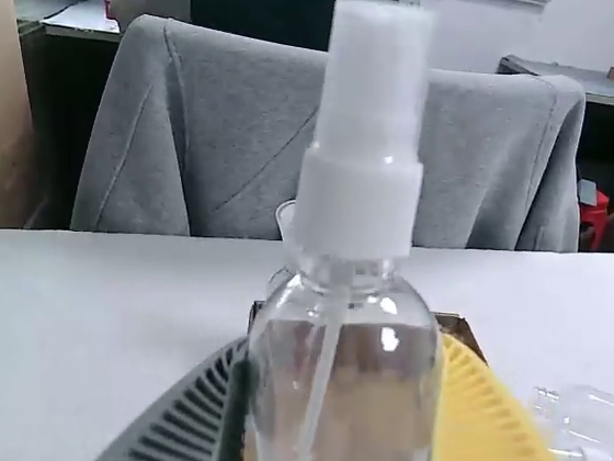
I'd like the distance from the camera to pixel (25, 110). Give it in centimetres. Round it. Reply in plain English.
Around 134 cm.

Guess how far pixel (515, 368) is from the lens. Give it in centimetres. Round it. Reply in plain English.
Pixel (515, 368) sits about 39 cm away.

closest to cam between pixel (525, 429) and pixel (151, 257)? Reply in plain English.
pixel (525, 429)

Distance of pixel (451, 184) from the lens in centimetres? Round it. Reply in plain English.
Pixel (451, 184) sits about 52 cm away.

Which is the more distant of pixel (151, 423) and pixel (197, 184)? Reply in plain English.
Pixel (197, 184) is farther.

